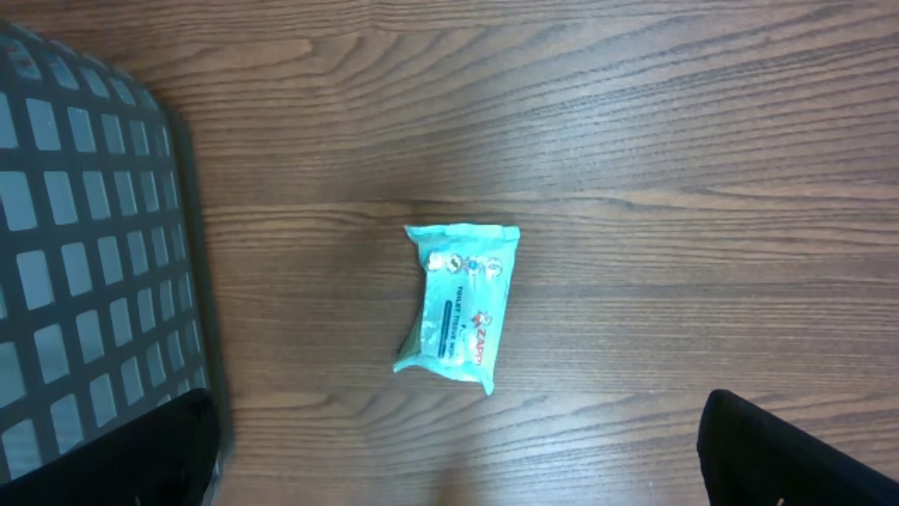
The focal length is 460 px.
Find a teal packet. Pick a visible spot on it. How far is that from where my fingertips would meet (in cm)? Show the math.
Where the fingertips would meet: at (448, 415), depth ≈ 9.5 cm
Teal packet: at (467, 252), depth ≈ 34.3 cm
Ahead = object depth - fingertip depth = 34.3 - 9.5 = 24.8 cm
Right of the fingertips ≈ 1.2 cm
Down from the fingertips ≈ -3.5 cm
Total distance = √(ahead² + right² + down²) = √(24.8² + 1.2² + (-3.5)²) = 25.1 cm
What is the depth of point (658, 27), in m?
0.316
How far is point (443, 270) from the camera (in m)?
0.344
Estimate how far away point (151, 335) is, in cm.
28.4
